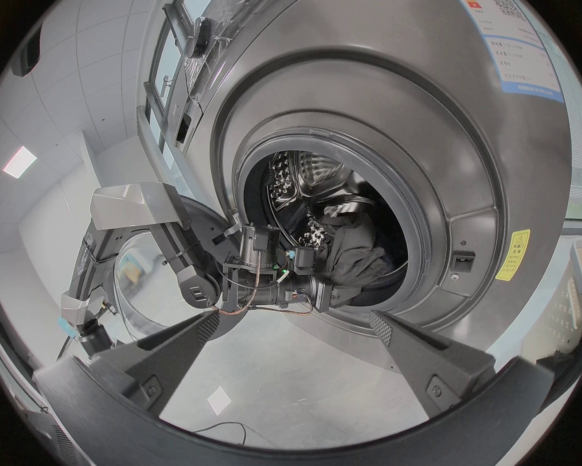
am i right that pixel x=360, y=137 is further from camera than pixel x=188, y=144
Write 1 for yes and 0 for no.
0

Which is further off, pixel x=267, y=269 or pixel x=388, y=93?
Pixel x=267, y=269 is further.

From pixel x=388, y=93, how far is pixel x=350, y=295?
Estimated: 28 centimetres.

What's the camera depth reading for pixel x=194, y=303?
20 centimetres.

What depth does the camera see pixel x=253, y=136 at?
The depth is 18 centimetres.

